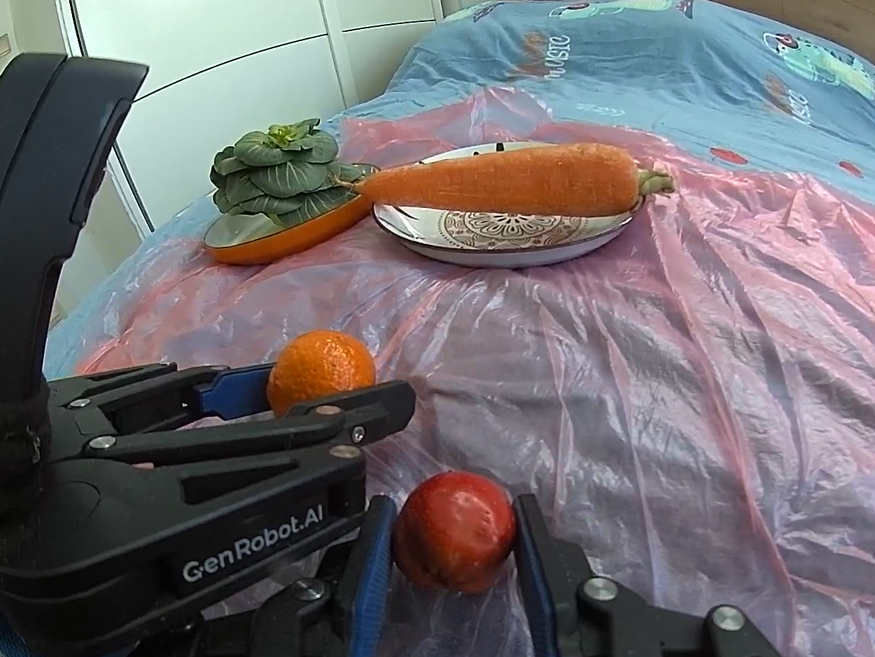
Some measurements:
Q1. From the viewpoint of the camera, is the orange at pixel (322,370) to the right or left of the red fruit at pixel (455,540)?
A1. left

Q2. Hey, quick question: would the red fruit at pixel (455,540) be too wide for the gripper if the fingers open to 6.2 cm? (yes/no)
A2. no

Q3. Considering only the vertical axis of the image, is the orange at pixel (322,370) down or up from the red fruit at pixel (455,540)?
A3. up

